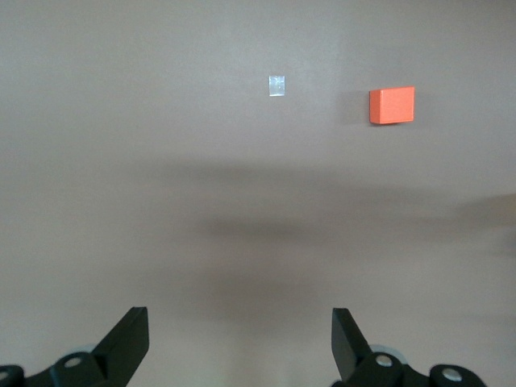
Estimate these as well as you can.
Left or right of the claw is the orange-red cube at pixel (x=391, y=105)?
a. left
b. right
b
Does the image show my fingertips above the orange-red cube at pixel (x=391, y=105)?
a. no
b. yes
a
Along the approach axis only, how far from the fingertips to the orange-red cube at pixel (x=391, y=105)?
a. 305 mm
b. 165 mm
a
